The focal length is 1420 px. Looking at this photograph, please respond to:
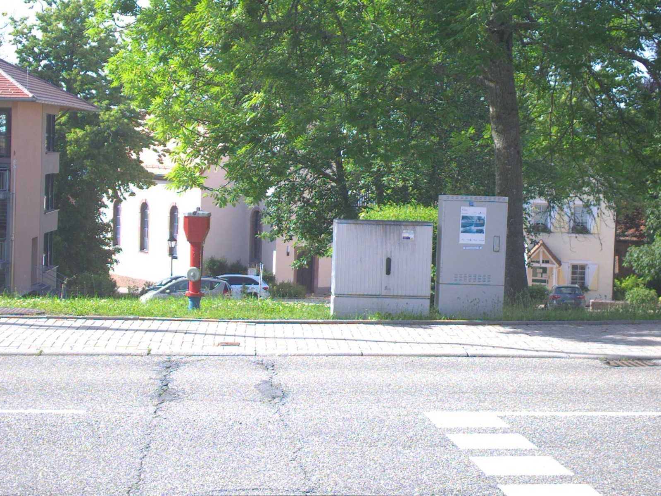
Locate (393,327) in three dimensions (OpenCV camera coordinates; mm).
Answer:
(690, 859, 15518)

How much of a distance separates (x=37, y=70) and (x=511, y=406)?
6665cm

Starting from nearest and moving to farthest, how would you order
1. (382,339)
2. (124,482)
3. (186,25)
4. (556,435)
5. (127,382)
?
(124,482)
(556,435)
(127,382)
(382,339)
(186,25)

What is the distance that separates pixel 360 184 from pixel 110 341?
13.6 metres

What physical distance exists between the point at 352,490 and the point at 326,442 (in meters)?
1.43

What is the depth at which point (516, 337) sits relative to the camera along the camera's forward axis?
1494 centimetres

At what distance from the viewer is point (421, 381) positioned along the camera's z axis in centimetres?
1184

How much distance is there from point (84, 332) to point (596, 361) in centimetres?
523

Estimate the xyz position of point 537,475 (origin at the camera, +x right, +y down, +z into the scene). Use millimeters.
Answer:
(1179, 1289, 8083)

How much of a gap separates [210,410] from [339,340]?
424cm

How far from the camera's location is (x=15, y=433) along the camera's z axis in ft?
29.6

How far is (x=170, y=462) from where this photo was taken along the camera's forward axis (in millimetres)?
8199

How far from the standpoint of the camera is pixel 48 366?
12590mm

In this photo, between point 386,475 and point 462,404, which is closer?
point 386,475

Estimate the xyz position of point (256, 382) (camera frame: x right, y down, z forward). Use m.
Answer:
(-0.61, 1.10, 11.63)

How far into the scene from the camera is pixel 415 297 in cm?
1617

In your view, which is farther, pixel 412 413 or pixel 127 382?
pixel 127 382

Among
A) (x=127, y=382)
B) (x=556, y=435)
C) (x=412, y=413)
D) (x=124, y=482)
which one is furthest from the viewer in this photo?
(x=127, y=382)

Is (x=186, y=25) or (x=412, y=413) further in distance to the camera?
(x=186, y=25)

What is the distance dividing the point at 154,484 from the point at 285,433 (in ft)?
5.95

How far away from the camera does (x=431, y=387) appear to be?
458 inches

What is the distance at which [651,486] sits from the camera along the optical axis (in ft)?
25.5

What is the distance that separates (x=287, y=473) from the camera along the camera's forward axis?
7.99 metres
